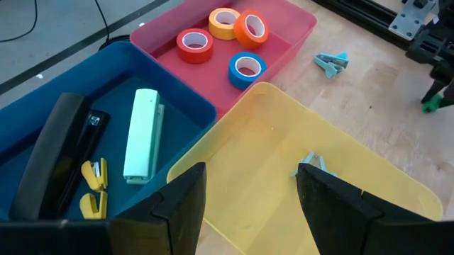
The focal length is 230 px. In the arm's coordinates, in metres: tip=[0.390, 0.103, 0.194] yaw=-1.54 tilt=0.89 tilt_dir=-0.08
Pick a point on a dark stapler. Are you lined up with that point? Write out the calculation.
Dark stapler: pixel (64, 149)
Spot straight below the gripper: (216, 228)
Error right in the picture ≈ -0.175 m
Error up in the picture ≈ 0.071 m
Picture right, in the arm's axes = (cos(yaw), sin(yaw)) = (cos(-1.54), sin(-1.54)) = (0.031, -1.000)
Picture up, in the arm's axes = (-sin(yaw), cos(yaw)) = (1.000, 0.031)
Move = error right × picture right + error up × picture up = -0.175 × (0.031, -1.000) + 0.071 × (1.000, 0.031) = (0.066, 0.177) m
Target = tip + move = (0.390, 0.103) + (0.066, 0.177) = (0.456, 0.280) m
Distance to move = √(0.066² + 0.177²) = 0.189 m
Lined up (within 0.02 m)? 0.189 ≥ 0.02, so no
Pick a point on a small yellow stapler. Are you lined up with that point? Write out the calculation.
Small yellow stapler: pixel (93, 169)
Spot straight below the gripper: (216, 228)
Error right in the picture ≈ -0.152 m
Error up in the picture ≈ 0.062 m
Picture right, in the arm's axes = (cos(yaw), sin(yaw)) = (cos(-1.54), sin(-1.54)) = (0.031, -1.000)
Picture up, in the arm's axes = (-sin(yaw), cos(yaw)) = (1.000, 0.031)
Move = error right × picture right + error up × picture up = -0.152 × (0.031, -1.000) + 0.062 × (1.000, 0.031) = (0.057, 0.154) m
Target = tip + move = (0.390, 0.103) + (0.057, 0.154) = (0.447, 0.257) m
Distance to move = √(0.057² + 0.154²) = 0.164 m
Lined up (within 0.02 m)? 0.164 ≥ 0.02, so no
